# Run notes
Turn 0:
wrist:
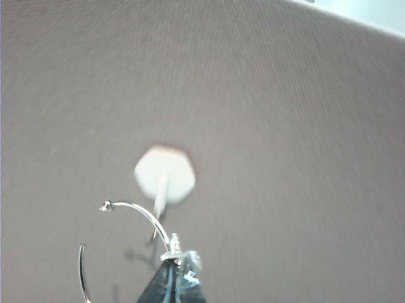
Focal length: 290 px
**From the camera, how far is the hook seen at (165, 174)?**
The camera is 154 millimeters from the hook seen at (165, 174).

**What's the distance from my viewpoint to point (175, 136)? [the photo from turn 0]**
I'd say 146 millimeters.

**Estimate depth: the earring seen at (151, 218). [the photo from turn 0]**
The earring seen at (151, 218) sits about 169 millimeters away.

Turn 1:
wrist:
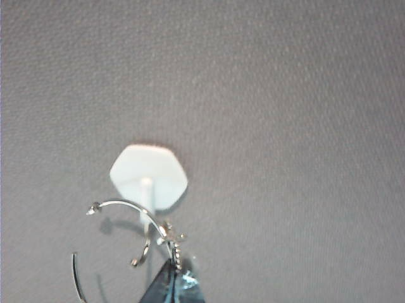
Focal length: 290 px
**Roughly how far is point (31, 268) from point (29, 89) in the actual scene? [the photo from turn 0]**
My estimate is 137 millimeters.

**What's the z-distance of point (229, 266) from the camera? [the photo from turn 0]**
Depth: 183 millimeters.

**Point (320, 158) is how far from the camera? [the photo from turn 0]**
Point (320, 158) sits about 140 millimeters away.

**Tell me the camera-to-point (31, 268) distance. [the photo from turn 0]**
It's about 207 millimeters away.

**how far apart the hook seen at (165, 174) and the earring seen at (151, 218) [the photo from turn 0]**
~32 millimeters

